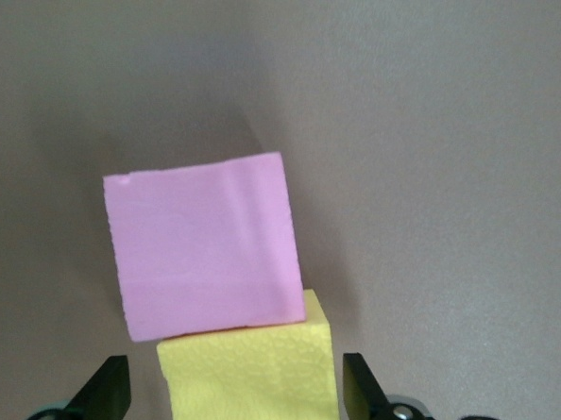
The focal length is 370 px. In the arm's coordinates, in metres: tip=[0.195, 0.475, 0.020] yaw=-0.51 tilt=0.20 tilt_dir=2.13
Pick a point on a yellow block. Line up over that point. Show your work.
Yellow block: pixel (251, 391)
Going straight down, the gripper lands at: (236, 360)
Gap right in the picture ≈ 0.014 m
Gap up in the picture ≈ 0.004 m
Picture right, in the arm's axes = (cos(yaw), sin(yaw)) = (cos(-0.51), sin(-0.51)) = (0.873, -0.488)
Picture up, in the arm's axes = (-sin(yaw), cos(yaw)) = (0.488, 0.873)
Move = gap right · picture right + gap up · picture up = 0.014 · (0.873, -0.488) + 0.004 · (0.488, 0.873) = (0.014, -0.003) m
Target = tip + move = (0.195, 0.475) + (0.014, -0.003) = (0.209, 0.472) m
Distance to move = √(0.014² + (-0.003)²) = 0.014 m
Lined up before the move (within 0.02 m)? 0.014 < 0.02, so yes
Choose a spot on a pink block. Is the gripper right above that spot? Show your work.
Pink block: pixel (203, 233)
Going straight down, the gripper lands at: (236, 360)
Gap right in the picture ≈ -0.002 m
Gap up in the picture ≈ 0.059 m
Picture right, in the arm's axes = (cos(yaw), sin(yaw)) = (cos(-0.51), sin(-0.51)) = (0.873, -0.488)
Picture up, in the arm's axes = (-sin(yaw), cos(yaw)) = (0.488, 0.873)
Move = gap right · picture right + gap up · picture up = -0.002 · (0.873, -0.488) + 0.059 · (0.488, 0.873) = (0.027, 0.052) m
Target = tip + move = (0.195, 0.475) + (0.027, 0.052) = (0.222, 0.527) m
Distance to move = √(0.027² + 0.052²) = 0.059 m
Lined up (within 0.02 m)? 0.059 ≥ 0.02, so no
